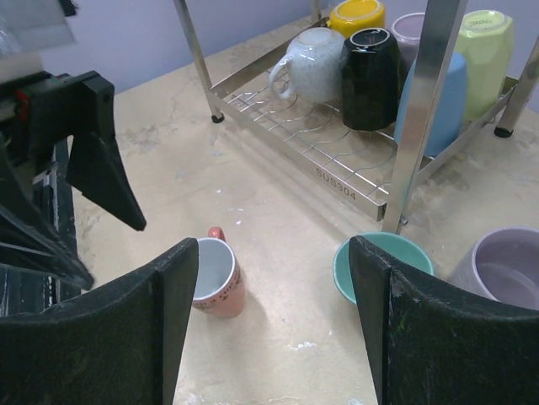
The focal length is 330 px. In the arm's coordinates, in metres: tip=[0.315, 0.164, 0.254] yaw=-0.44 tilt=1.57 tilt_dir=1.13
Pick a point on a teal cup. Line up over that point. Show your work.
Teal cup: at (401, 248)
Where the gripper would land: (317, 370)
Error right in the image ≈ 0.099 m
Error up in the image ≈ 0.101 m
Image right, in the arm's axes = (cos(yaw), sin(yaw)) = (cos(-0.44), sin(-0.44)) = (0.905, -0.426)
Image up, in the arm's axes = (-sin(yaw), cos(yaw)) = (0.426, 0.905)
Move = error right × image right + error up × image up = 0.099 × (0.905, -0.426) + 0.101 × (0.426, 0.905) = (0.133, 0.049) m
New position = tip + move = (0.315, 0.164) + (0.133, 0.049) = (0.448, 0.213) m
Distance to move = √(0.133² + 0.049²) = 0.142 m
Lined up to begin with (within 0.02 m)? 0.142 ≥ 0.02, so no
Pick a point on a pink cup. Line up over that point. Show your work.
Pink cup: at (220, 290)
Where the gripper would land: (317, 370)
Error right in the image ≈ -0.080 m
Error up in the image ≈ 0.053 m
Image right, in the arm's axes = (cos(yaw), sin(yaw)) = (cos(-0.44), sin(-0.44)) = (0.905, -0.426)
Image up, in the arm's axes = (-sin(yaw), cos(yaw)) = (0.426, 0.905)
Move = error right × image right + error up × image up = -0.080 × (0.905, -0.426) + 0.053 × (0.426, 0.905) = (-0.050, 0.082) m
New position = tip + move = (0.315, 0.164) + (-0.050, 0.082) = (0.265, 0.246) m
Distance to move = √((-0.050)² + 0.082²) = 0.096 m
Lined up to begin with (within 0.02 m)? 0.096 ≥ 0.02, so no
